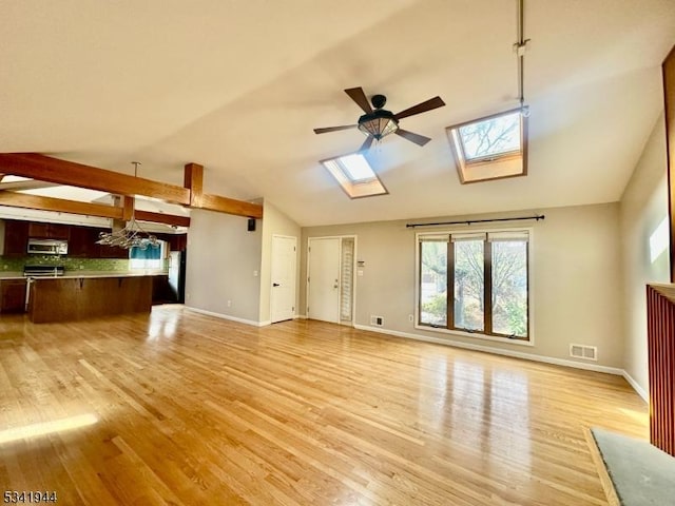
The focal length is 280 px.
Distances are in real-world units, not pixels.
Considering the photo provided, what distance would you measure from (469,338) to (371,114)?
4.08 metres

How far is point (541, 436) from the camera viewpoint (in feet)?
7.51

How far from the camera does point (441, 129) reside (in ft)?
10.9

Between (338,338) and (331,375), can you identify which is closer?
(331,375)

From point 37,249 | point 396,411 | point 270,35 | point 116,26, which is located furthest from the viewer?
point 37,249

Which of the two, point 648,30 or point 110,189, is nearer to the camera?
point 648,30

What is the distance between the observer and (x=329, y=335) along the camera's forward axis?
5.41 metres

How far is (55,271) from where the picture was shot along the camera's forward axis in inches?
302

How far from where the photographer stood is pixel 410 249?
5.47 metres

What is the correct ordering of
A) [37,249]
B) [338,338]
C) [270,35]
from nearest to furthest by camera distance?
1. [270,35]
2. [338,338]
3. [37,249]

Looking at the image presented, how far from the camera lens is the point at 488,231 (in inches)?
184

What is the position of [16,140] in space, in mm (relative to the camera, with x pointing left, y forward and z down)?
(3060, 2645, -1070)

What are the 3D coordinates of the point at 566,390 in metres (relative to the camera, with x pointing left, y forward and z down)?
(-2.63, 3.18, 1.58)

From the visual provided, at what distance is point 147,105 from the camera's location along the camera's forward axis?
2373 millimetres

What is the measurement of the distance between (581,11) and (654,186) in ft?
6.94

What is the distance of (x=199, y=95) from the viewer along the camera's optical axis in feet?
7.84

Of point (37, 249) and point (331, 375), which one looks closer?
point (331, 375)

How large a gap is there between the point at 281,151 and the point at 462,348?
173 inches

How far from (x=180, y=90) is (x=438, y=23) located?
79.8 inches

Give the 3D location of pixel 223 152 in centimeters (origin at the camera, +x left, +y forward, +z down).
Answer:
(172, 418, -152)

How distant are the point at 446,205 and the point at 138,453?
4880 millimetres

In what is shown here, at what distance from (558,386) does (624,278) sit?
1706 millimetres

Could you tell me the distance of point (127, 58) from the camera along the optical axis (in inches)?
65.6
